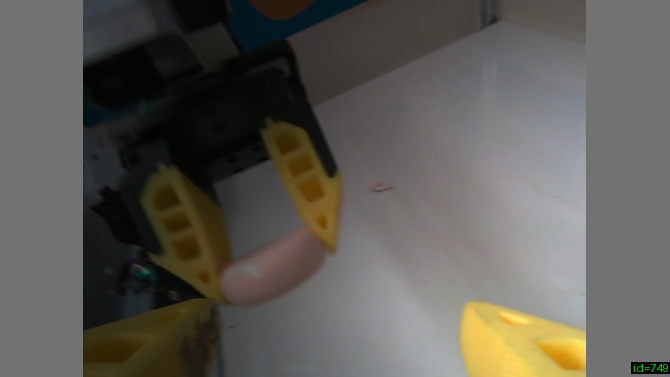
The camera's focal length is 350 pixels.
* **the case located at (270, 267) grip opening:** 2.0 centimeters
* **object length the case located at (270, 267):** 4.6 centimeters
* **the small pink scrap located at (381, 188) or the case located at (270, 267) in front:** The case
